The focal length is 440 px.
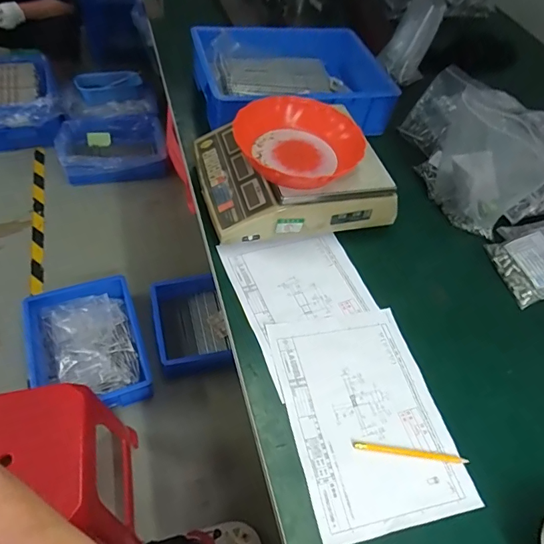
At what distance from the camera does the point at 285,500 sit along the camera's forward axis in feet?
1.706

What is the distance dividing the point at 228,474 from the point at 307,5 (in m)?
1.282

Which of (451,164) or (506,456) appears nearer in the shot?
(506,456)

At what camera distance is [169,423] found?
122.5cm

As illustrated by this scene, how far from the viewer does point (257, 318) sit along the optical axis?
669 mm

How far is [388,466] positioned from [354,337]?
7.30 inches

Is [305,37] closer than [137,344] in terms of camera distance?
Yes

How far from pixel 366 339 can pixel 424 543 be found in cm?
26.6

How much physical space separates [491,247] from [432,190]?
0.516ft

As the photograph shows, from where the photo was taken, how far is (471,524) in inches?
21.00

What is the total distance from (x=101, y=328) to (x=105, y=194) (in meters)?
0.557

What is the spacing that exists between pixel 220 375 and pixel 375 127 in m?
0.768

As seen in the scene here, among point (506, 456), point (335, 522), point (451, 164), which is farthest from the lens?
point (451, 164)

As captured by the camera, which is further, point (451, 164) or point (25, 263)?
point (25, 263)

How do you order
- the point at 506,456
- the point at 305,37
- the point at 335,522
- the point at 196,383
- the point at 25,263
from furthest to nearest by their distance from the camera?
the point at 25,263
the point at 196,383
the point at 305,37
the point at 506,456
the point at 335,522

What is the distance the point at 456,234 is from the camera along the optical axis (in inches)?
32.86

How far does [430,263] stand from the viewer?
82.8 cm

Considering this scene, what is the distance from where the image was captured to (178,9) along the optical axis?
136.4 cm

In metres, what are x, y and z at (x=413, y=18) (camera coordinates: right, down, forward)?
(0.323, -0.579, 1.010)

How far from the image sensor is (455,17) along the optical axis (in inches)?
51.29

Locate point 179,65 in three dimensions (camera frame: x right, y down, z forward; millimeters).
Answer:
(-313, -696, 1495)

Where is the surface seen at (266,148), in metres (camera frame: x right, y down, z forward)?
(-0.009, -0.207, 0.738)

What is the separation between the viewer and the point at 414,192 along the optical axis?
2.998 feet
